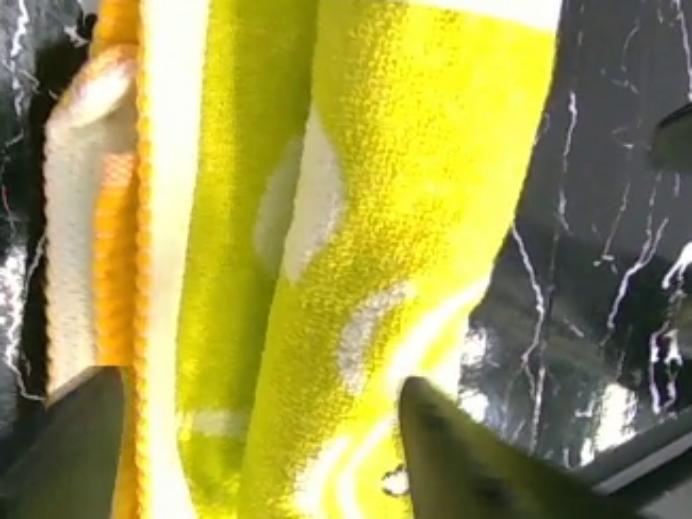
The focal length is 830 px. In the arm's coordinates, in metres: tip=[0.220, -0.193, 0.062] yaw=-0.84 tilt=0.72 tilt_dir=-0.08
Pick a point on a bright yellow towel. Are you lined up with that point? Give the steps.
Bright yellow towel: at (311, 239)
Going straight down, the gripper lands at: (182, 331)
Error right in the image ≈ 0.022 m
Error up in the image ≈ 0.021 m
Image right, in the arm's axes = (cos(yaw), sin(yaw)) = (cos(-0.84), sin(-0.84)) = (0.667, -0.745)
Image up, in the arm's axes = (-sin(yaw), cos(yaw)) = (0.745, 0.667)
Move = error right × image right + error up × image up = 0.022 × (0.667, -0.745) + 0.021 × (0.745, 0.667) = (0.030, -0.002) m
Goal = tip + move = (0.220, -0.193) + (0.030, -0.002) = (0.250, -0.195) m
Distance to move = √(0.030² + (-0.002)²) = 0.030 m
Lined up (within 0.02 m)? 0.030 ≥ 0.02, so no
